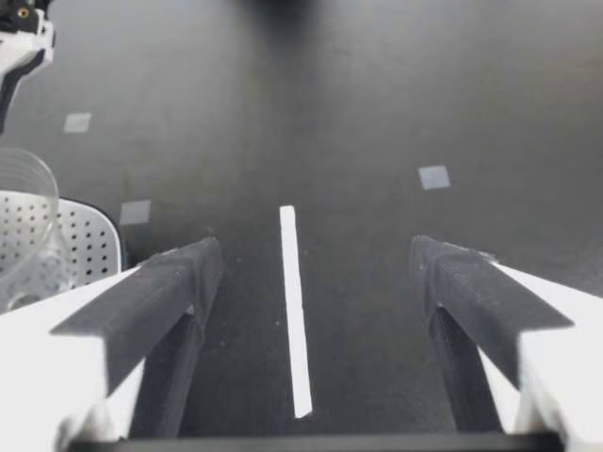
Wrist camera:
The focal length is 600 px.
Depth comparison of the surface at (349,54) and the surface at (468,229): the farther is the surface at (349,54).
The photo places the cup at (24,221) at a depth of 15.0 in.
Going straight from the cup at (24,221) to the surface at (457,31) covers 14.2 in.
